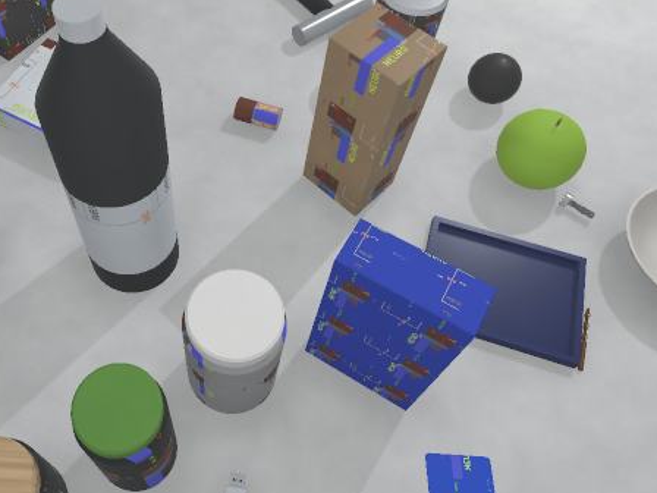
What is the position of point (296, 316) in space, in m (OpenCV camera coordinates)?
(-0.031, 0.066, 0.621)

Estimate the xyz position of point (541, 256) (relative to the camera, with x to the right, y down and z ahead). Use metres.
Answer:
(0.207, 0.008, 0.689)

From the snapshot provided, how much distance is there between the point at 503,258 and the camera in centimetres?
68.1

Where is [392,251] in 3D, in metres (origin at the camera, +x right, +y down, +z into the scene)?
(0.042, 0.003, 0.458)

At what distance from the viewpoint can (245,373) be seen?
0.47 meters

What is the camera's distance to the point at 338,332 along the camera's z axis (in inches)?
21.13

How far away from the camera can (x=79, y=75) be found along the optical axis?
0.38 metres

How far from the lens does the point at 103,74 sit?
0.38 metres

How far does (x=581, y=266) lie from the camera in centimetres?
68.0

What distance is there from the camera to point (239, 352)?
1.491 ft

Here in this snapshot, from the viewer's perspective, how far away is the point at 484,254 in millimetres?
680

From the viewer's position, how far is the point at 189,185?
0.67m
